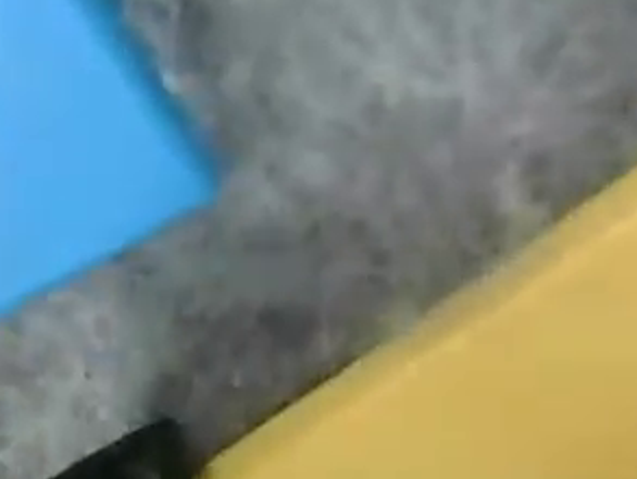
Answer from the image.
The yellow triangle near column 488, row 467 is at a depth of 0.108 meters.
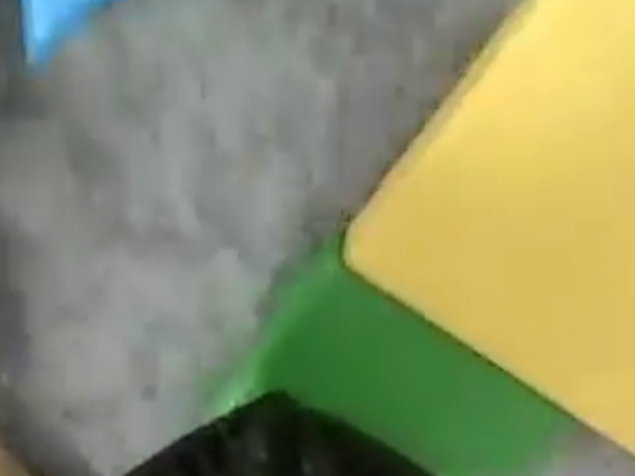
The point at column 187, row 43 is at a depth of 0.108 meters.
